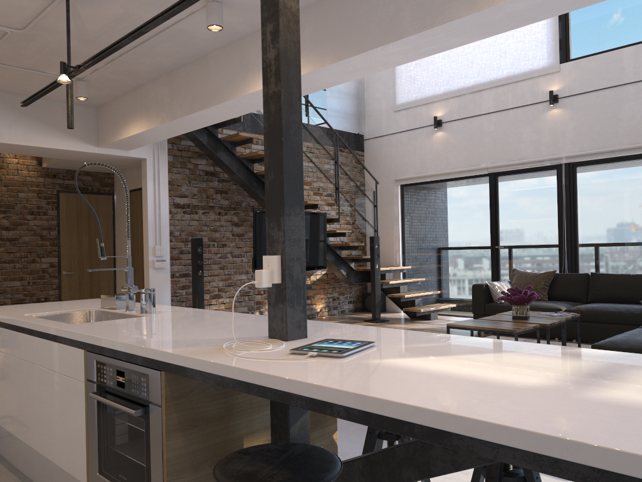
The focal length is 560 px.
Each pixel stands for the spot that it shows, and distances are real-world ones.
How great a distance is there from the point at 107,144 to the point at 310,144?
8.05 feet

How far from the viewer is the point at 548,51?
23.3ft

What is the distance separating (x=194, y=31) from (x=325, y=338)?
10.0 feet

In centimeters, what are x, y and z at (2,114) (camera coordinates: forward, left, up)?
(550, 315, 133)

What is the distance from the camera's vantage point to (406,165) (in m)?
8.74

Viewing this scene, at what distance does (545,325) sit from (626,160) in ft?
9.99

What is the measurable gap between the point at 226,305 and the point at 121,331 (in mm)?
5114

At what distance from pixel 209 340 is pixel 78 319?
5.34 ft

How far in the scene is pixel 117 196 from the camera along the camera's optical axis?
8.02 metres

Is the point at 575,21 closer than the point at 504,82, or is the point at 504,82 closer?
the point at 575,21

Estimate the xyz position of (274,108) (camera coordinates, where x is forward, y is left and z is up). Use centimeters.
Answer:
(192, 16, 49)

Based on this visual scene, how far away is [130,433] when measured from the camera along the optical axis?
1.98 meters

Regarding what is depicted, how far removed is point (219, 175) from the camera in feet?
23.9

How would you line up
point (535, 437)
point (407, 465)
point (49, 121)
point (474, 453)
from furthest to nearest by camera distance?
1. point (49, 121)
2. point (407, 465)
3. point (474, 453)
4. point (535, 437)

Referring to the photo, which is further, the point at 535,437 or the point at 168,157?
the point at 168,157

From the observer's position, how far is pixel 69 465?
2.38 meters

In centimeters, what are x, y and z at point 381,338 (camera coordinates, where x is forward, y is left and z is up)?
(191, -21, -31)

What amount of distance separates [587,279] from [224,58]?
185 inches

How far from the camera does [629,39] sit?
6.52 meters

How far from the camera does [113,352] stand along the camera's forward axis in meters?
2.06

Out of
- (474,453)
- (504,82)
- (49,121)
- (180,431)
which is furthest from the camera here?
(504,82)

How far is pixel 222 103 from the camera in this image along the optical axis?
4.47m

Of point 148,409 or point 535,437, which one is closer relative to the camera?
point 535,437
